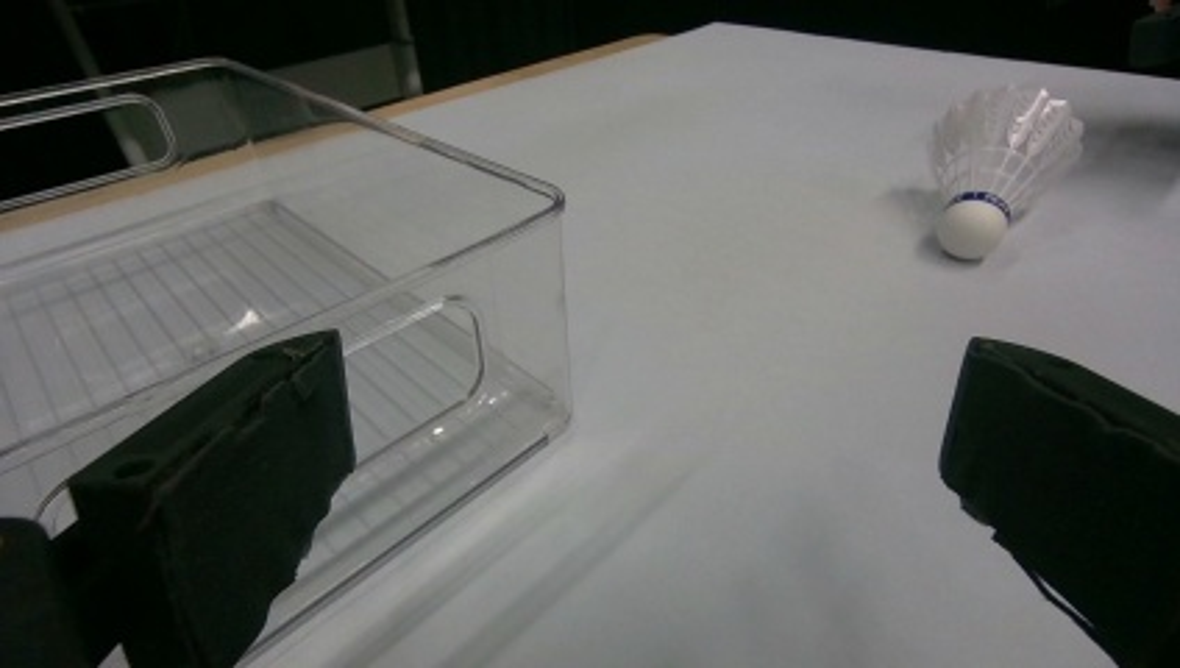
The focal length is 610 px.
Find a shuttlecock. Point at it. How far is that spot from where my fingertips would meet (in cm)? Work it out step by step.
Where the fingertips would meet: pixel (641, 374), depth ≈ 11.4 cm
Shuttlecock: pixel (994, 154), depth ≈ 26.8 cm
Forward = object depth − fingertip depth = 26.8 − 11.4 = 15.4 cm
Right of the fingertips ≈ 17.2 cm
Down from the fingertips ≈ -8.8 cm
Straight-line distance = √(forward² + right² + down²) = √(15.4² + 17.2² + (-8.8)²) = 24.7 cm
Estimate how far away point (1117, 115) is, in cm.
41.5
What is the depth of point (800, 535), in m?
0.16
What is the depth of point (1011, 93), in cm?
27.7
